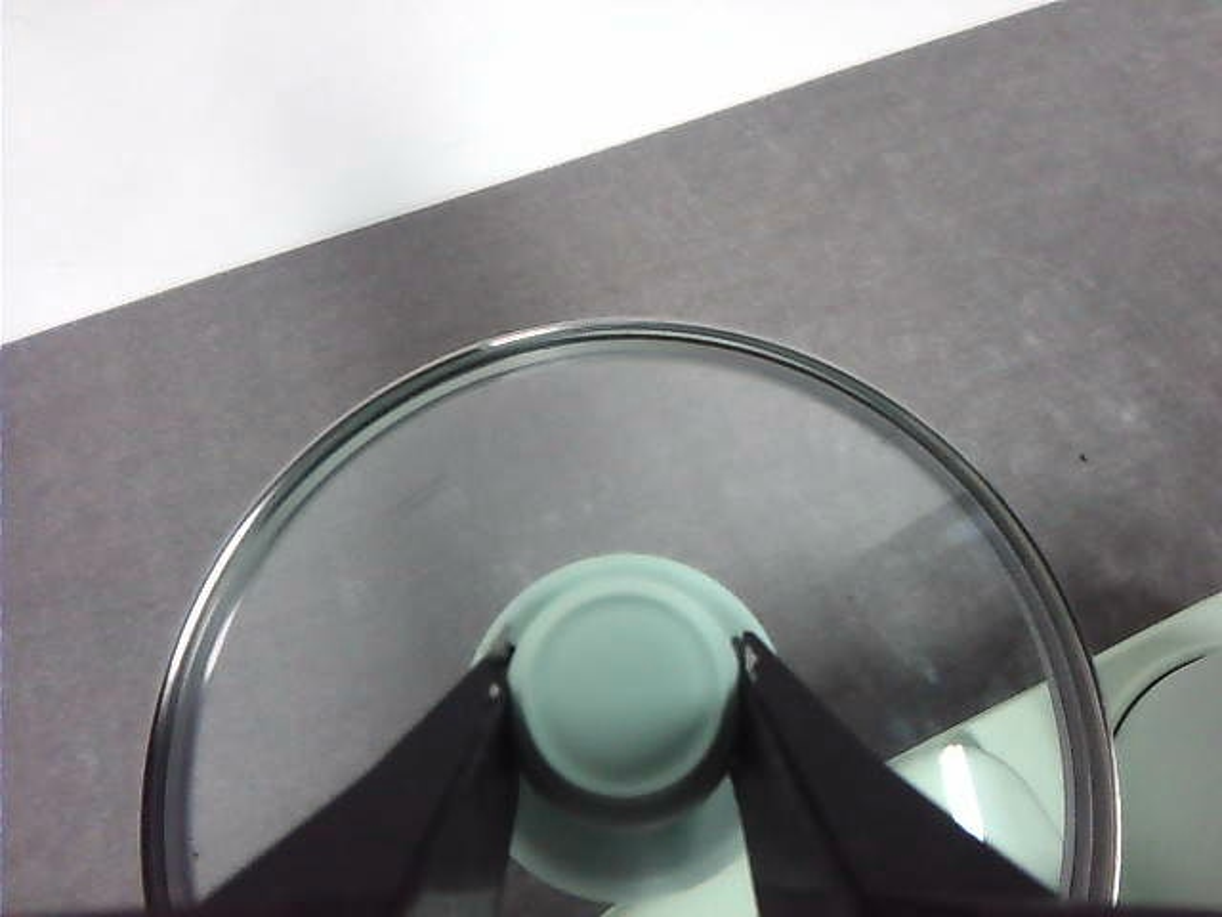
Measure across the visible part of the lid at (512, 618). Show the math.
True span ≈ 15.8 cm
Edges: (185, 629), (1062, 602)
Apparent span = √((1062 − 185)² + (629 − 602)²) = 877 px
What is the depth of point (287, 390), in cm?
45.4
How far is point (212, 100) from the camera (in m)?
0.40
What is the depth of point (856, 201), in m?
0.52
